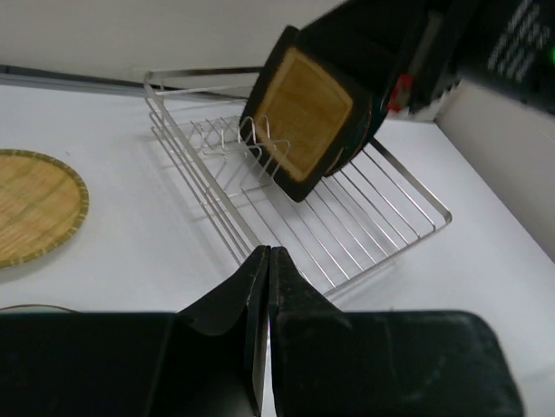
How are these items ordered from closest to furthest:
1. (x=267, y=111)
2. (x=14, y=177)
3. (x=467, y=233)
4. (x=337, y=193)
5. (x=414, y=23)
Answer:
(x=414, y=23) → (x=14, y=177) → (x=267, y=111) → (x=337, y=193) → (x=467, y=233)

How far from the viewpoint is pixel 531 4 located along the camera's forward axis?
0.471ft

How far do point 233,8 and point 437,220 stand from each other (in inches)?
21.11

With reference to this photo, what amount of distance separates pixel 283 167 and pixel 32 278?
350 millimetres

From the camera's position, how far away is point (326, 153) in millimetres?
496

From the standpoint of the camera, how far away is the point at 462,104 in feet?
3.075

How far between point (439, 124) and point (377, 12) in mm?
916

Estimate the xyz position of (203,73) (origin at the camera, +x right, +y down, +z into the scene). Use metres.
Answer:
(-0.121, -0.220, 0.582)

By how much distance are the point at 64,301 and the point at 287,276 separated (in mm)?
364

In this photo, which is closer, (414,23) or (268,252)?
(268,252)

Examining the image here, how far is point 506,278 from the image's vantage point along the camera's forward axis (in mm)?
631

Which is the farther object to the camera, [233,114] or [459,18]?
[233,114]

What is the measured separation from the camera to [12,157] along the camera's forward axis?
0.451m

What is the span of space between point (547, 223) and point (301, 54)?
2.168 ft

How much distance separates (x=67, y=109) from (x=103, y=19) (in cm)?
15.4

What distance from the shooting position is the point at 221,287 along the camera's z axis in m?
0.097

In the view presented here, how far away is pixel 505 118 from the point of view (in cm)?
83.2

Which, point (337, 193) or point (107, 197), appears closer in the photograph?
point (107, 197)

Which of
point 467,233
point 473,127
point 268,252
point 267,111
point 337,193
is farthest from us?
point 473,127

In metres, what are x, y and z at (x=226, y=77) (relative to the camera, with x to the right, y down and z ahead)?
(-0.102, -0.261, 0.712)

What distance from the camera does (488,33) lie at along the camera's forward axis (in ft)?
0.505

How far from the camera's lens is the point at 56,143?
510 millimetres

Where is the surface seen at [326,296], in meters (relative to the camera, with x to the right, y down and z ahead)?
(0.066, 0.117, 0.468)
